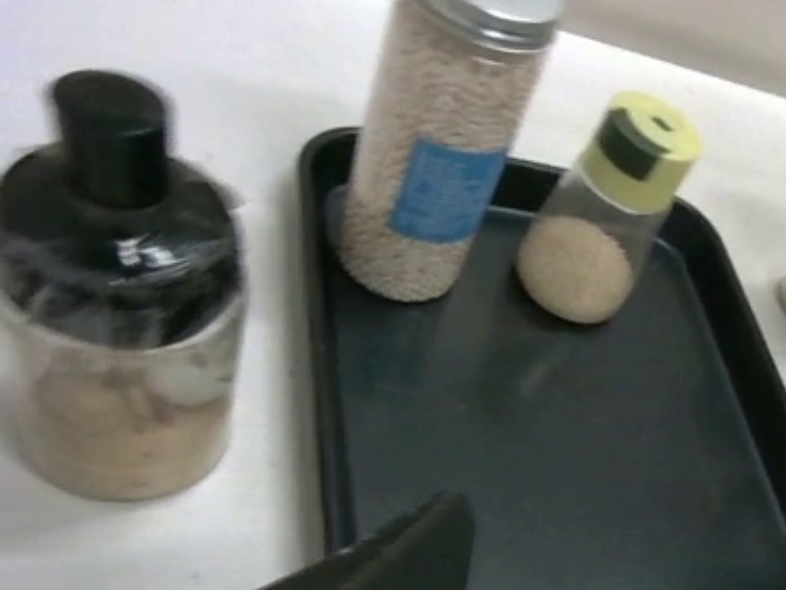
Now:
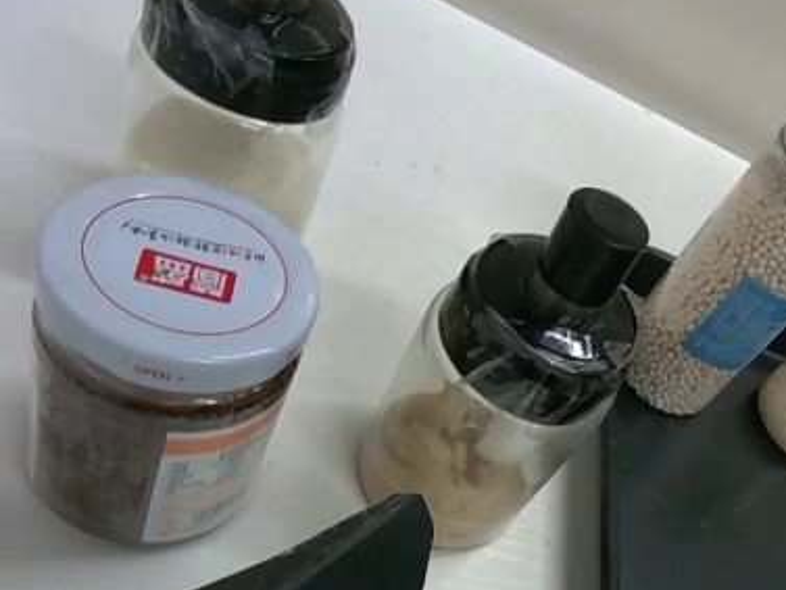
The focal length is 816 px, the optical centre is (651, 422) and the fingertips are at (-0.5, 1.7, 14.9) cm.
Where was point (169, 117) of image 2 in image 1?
out of view
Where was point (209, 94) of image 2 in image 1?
out of view
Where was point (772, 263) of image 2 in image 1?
[438, 116]
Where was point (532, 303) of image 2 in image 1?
[75, 218]
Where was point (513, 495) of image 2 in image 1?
[205, 426]
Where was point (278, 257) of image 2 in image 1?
out of view
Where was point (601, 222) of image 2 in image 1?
[100, 109]
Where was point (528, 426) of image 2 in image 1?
[149, 354]
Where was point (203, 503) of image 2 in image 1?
out of view
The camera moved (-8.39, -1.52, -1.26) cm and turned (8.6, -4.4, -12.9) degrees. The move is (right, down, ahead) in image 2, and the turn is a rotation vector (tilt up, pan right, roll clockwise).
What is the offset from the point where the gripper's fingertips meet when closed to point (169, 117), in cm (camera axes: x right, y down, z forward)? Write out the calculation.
Match in image 1: out of view, so can't triangulate
Depth by eye ≈ 24.5 cm
Right of the camera ≈ -14.7 cm
Down from the camera ≈ -9.3 cm
From the fingertips = (right, down, depth) − fingertips = (-14.7, -9.3, 24.5) − (-0.5, 1.7, 14.9) = (-14.2, -11.0, 9.6) cm
Is that point where the fingertips would close? no
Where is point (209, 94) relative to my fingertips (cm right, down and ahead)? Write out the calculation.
Match in image 1: out of view, so can't triangulate
Depth by eye ≈ 23.8 cm
Right of the camera ≈ -13.1 cm
Down from the camera ≈ -9.7 cm
From the fingertips = (right, down, depth) − fingertips = (-13.1, -9.7, 23.8) − (-0.5, 1.7, 14.9) = (-12.6, -11.4, 8.9) cm
Is that point where the fingertips would close? no
